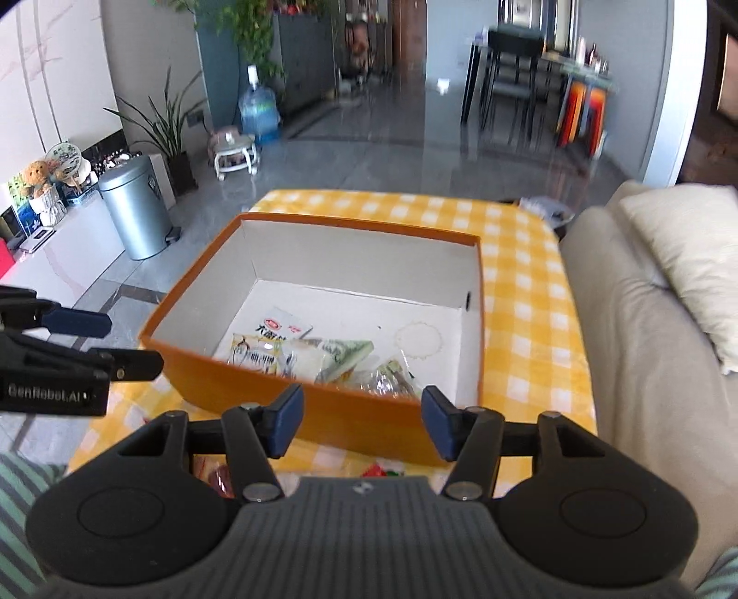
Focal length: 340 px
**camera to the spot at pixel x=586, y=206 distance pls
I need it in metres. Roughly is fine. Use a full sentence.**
The camera sees the spot at pixel x=586, y=206 at a depth of 1.49 m.

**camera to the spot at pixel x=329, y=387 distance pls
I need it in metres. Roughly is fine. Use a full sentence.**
The camera sees the spot at pixel x=329, y=387 at a depth of 0.23 m.

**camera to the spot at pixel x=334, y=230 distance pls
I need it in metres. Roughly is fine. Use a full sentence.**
The camera sees the spot at pixel x=334, y=230 at a depth of 0.38 m.

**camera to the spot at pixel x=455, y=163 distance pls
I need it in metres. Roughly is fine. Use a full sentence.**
The camera sees the spot at pixel x=455, y=163 at a depth of 1.78 m.

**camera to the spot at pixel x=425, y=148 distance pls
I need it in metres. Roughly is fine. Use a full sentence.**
The camera sees the spot at pixel x=425, y=148 at a depth of 1.96 m.

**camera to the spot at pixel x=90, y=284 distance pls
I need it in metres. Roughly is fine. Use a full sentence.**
The camera sees the spot at pixel x=90, y=284 at a depth of 1.12 m.

